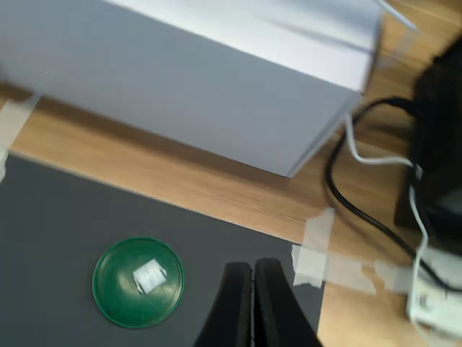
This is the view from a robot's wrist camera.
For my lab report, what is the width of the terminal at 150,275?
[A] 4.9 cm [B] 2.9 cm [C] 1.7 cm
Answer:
[B]
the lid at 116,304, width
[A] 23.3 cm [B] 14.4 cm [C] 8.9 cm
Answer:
[C]
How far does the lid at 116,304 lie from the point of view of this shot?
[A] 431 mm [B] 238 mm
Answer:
[A]
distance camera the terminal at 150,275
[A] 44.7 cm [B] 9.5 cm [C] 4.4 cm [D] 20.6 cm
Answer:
[A]
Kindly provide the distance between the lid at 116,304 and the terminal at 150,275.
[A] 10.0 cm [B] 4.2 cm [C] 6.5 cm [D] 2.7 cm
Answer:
[B]
